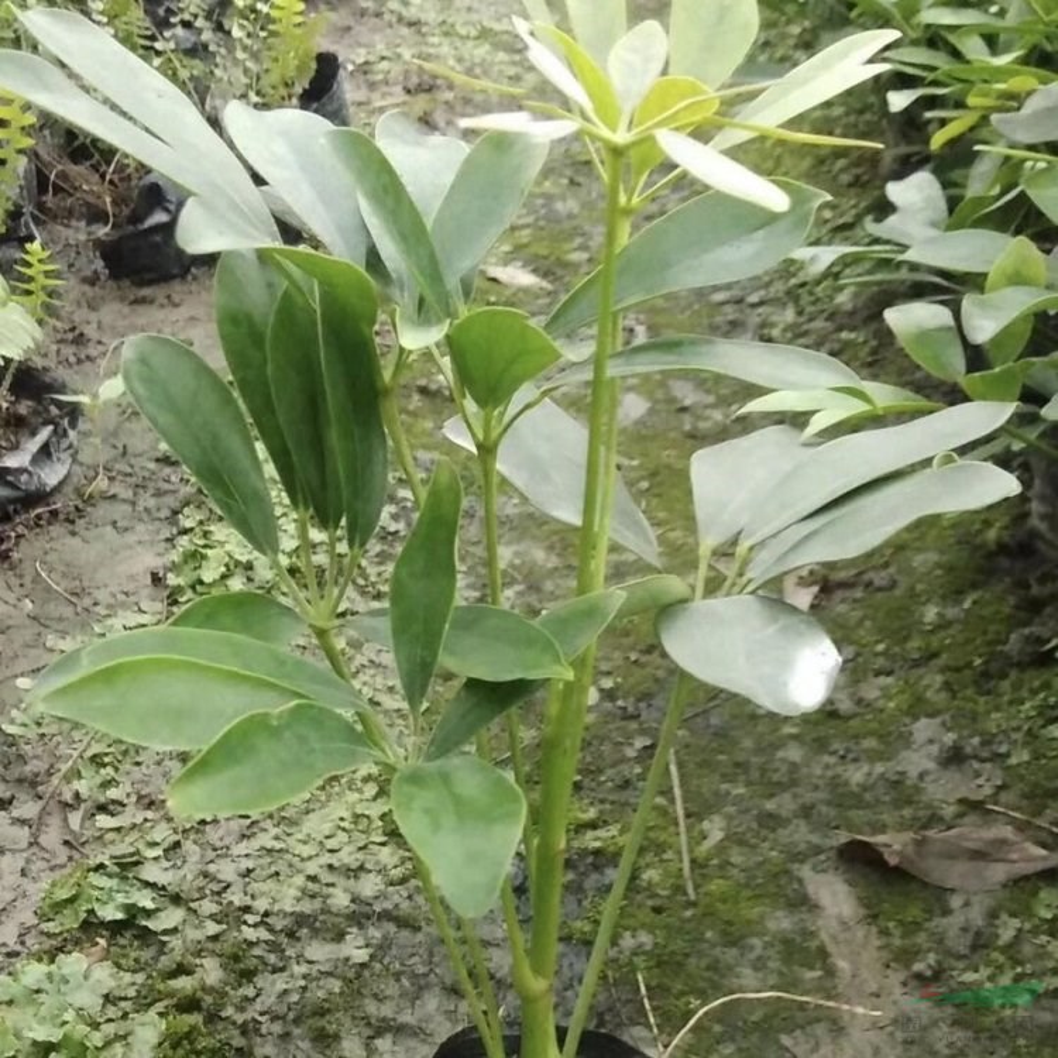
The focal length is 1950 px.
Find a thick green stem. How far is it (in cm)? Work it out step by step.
Pixel: (512, 717)
Edges: (487, 421), (525, 988)
Apparent span = √((525 − 487)² + (988 − 421)²) = 568 px
Real span ≈ 22.5 cm
Distance from the camera = focal length × real span / apparent span = 1950 × 22.5 / 568 = 77.2 cm
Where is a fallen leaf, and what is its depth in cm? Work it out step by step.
Pixel: (515, 277)
Edges: (484, 270), (550, 285)
Apparent span = √((550 − 484)² + (285 − 270)²) = 68 px
Real span ≈ 4.9 cm
Distance from the camera = focal length × real span / apparent span = 1950 × 4.9 / 68 = 140.5 cm
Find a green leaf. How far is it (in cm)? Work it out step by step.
Pixel: (206, 655)
Edges: (48, 666), (364, 703)
Apparent span = √((364 − 48)² + (703 − 666)²) = 318 px
Real span ≈ 11.5 cm
Distance from the camera = focal length × real span / apparent span = 1950 × 11.5 / 318 = 70.5 cm
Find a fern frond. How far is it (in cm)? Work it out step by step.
Pixel: (37, 281)
Edges: (35, 241), (38, 322)
Apparent span = √((38 − 35)² + (322 − 241)²) = 81 px
Real span ≈ 5.0 cm
Distance from the camera = focal length × real span / apparent span = 1950 × 5.0 / 81 = 120.4 cm
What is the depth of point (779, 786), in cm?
104.4
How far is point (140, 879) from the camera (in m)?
0.996
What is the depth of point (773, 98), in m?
0.718
